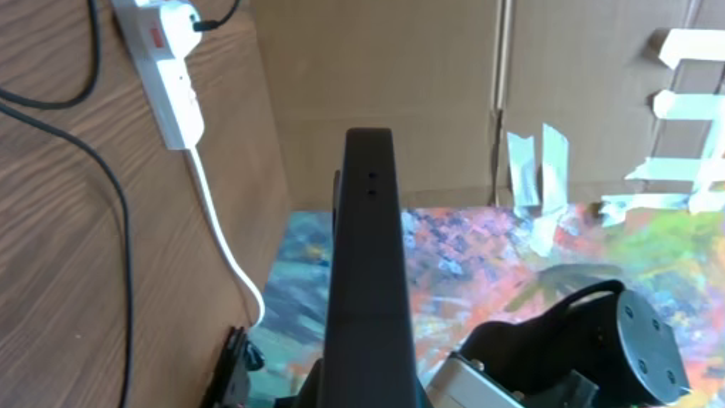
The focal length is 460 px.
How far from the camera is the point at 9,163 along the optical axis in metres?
0.317

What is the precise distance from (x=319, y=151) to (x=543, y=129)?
1.486ft

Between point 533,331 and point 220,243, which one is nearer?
point 533,331

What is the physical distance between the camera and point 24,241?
12.80 inches

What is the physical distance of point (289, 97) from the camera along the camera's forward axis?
0.918 meters

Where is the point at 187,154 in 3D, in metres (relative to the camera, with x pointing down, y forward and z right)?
(-0.059, 0.568, -0.213)

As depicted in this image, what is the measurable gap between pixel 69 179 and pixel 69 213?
0.027 metres

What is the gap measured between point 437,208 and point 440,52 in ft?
1.130

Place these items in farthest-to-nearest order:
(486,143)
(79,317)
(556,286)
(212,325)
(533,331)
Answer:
1. (556,286)
2. (486,143)
3. (212,325)
4. (79,317)
5. (533,331)

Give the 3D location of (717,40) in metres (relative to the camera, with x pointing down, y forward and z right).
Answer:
(-0.283, 0.791, 0.615)

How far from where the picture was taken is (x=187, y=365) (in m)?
0.541

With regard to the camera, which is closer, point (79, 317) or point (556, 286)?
point (79, 317)

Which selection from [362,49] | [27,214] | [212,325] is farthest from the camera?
[362,49]

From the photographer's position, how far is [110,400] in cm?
40.5

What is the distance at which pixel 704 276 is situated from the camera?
3.523ft

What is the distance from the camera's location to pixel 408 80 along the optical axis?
881 millimetres

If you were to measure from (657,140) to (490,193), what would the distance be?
336 millimetres

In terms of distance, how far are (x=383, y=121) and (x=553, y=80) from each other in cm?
32.6

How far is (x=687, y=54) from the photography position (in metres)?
0.806

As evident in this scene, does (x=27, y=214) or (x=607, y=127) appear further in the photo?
(x=607, y=127)

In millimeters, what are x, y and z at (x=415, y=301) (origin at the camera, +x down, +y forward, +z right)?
(256, 1206, 139)

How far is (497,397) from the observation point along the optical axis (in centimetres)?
16.8

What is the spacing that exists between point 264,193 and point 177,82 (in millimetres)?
379
